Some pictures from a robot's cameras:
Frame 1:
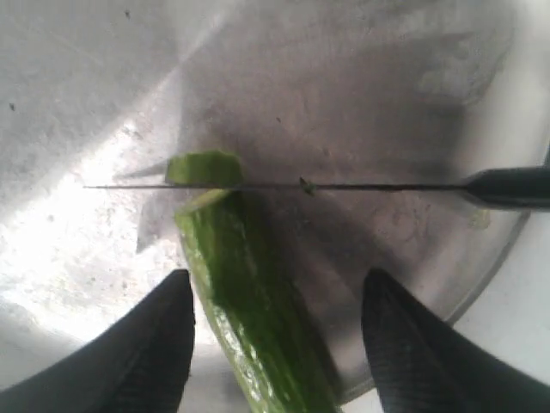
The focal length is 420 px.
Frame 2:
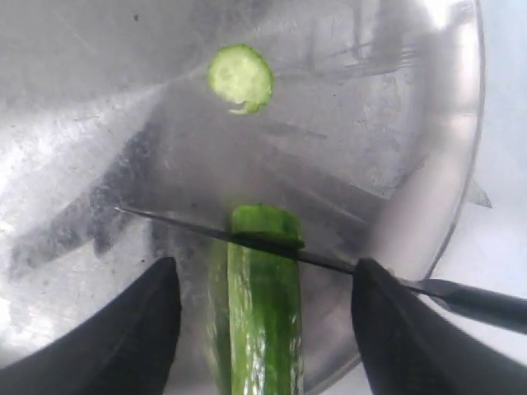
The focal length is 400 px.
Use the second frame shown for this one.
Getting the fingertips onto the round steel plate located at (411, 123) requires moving 6.4 cm right, 3.2 cm up and 7.6 cm forward.
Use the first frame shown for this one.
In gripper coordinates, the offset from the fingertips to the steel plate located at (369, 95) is 3.2 cm right, 5.0 cm up and 4.7 cm forward.
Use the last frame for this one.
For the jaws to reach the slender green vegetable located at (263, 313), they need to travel 0.1 cm left, 0.7 cm down and 0.3 cm back.
